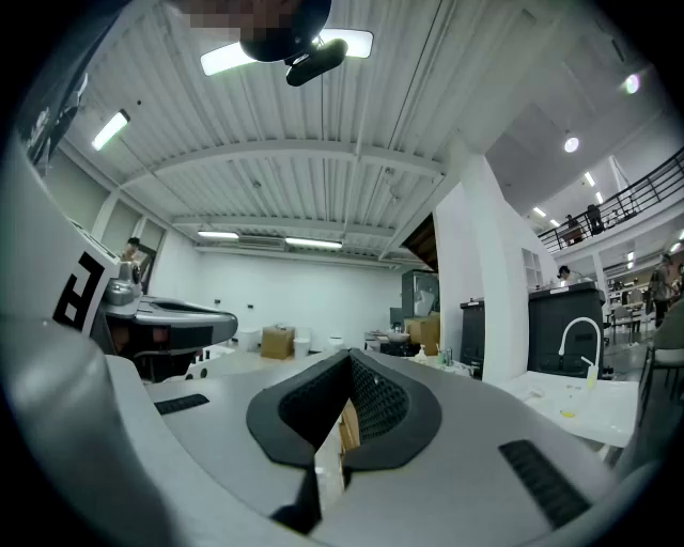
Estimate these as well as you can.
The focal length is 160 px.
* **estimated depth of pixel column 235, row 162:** 166 centimeters
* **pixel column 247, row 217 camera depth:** 294 centimeters
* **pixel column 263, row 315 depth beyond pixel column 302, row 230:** 81 centimeters
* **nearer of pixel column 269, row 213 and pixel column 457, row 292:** pixel column 457, row 292
